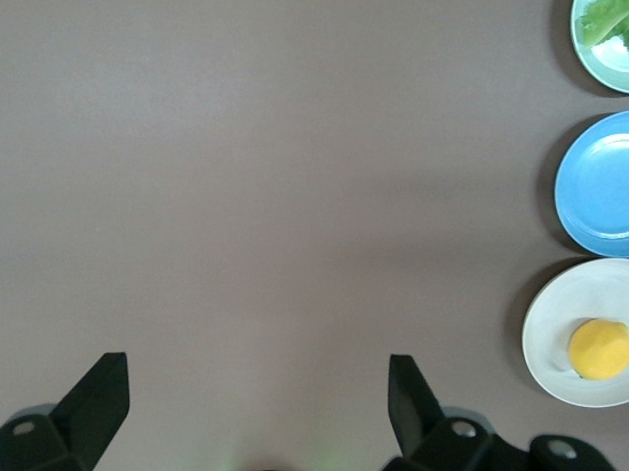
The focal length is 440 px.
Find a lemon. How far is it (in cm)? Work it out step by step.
Position in the image: (600, 348)
Edges: (600, 319), (600, 380)
Apparent size = 380 - 319 = 61 px
Physical size ≈ 8.1 cm
Depth = focal length * physical size / apparent size = 440 * 8.1 / 61 = 58.4 cm
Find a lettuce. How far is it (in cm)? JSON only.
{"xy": [626, 13], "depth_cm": 54.7}
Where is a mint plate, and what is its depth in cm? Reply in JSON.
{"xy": [600, 64], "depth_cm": 56.6}
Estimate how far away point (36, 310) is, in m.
0.661
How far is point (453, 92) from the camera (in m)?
0.589
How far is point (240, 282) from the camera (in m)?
0.644
